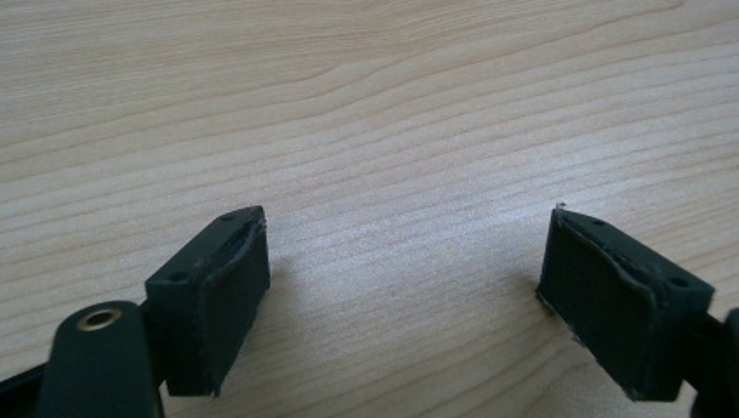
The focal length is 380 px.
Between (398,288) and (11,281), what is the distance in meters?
0.11

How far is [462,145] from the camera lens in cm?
13.2

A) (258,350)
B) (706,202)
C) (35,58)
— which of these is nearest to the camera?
(258,350)

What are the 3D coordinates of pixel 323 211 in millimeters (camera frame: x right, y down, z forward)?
(-15, 1, 120)

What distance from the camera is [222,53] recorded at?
150mm

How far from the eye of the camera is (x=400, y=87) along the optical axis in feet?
0.47

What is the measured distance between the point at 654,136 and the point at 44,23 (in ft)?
0.80

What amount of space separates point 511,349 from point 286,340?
0.06 m

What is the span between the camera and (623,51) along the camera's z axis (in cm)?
15.3

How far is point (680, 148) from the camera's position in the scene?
13.2 centimetres

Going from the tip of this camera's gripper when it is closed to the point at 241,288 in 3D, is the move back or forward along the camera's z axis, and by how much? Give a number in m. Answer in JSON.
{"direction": "back", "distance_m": 0.036}

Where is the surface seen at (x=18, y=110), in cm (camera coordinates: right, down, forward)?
(-12.8, -3.6, 13.6)

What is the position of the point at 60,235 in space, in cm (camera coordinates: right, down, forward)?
(-9.5, 0.8, 11.5)

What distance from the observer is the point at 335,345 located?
0.336 feet

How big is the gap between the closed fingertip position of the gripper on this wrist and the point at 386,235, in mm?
6

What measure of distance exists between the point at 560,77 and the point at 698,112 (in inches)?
1.98

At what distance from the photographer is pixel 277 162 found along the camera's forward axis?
12.8 cm

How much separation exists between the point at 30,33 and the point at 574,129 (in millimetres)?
217

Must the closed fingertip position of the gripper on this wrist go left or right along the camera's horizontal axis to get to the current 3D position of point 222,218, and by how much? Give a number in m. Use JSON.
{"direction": "left", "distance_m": 0.043}

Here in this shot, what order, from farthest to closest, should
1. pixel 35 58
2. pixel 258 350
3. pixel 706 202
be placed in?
pixel 35 58 → pixel 706 202 → pixel 258 350

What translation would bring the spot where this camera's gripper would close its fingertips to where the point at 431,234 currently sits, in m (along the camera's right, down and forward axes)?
(0.009, 0.000, 0.004)

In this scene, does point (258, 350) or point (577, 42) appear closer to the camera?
point (258, 350)

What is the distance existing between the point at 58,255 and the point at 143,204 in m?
0.03

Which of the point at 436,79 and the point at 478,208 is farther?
the point at 436,79

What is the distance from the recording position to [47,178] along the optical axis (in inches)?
4.88

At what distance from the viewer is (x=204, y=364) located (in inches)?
2.55

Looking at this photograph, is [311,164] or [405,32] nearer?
[311,164]
